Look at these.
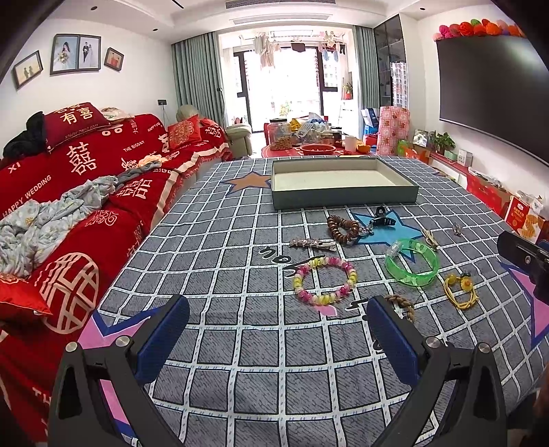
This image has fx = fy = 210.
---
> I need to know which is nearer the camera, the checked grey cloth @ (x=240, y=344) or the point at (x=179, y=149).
The checked grey cloth @ (x=240, y=344).
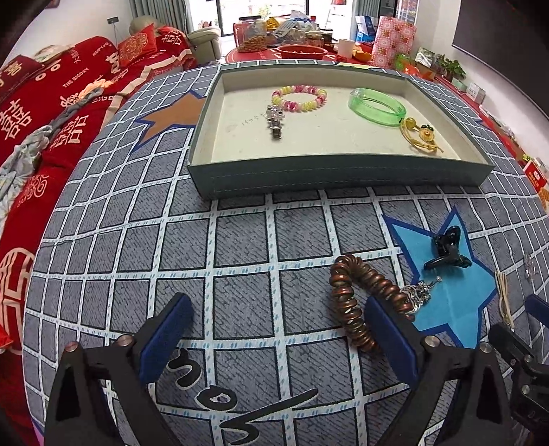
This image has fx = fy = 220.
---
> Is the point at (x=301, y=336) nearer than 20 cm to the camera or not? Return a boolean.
True
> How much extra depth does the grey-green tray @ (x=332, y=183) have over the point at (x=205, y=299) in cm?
3.4 cm.
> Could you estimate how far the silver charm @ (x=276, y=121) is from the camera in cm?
19.1 cm.
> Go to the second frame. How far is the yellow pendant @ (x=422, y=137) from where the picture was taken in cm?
19.2 cm.
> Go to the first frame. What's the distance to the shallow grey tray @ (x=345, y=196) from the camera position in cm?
35.0 cm.
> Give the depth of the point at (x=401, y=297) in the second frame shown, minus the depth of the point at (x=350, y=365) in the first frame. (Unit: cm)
-4.7 cm.
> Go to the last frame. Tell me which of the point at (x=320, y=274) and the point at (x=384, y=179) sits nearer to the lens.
The point at (x=320, y=274).
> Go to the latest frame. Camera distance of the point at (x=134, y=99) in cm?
30.5 cm.
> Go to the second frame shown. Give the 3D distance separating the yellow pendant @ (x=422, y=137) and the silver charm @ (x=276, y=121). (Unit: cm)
16.6 cm.
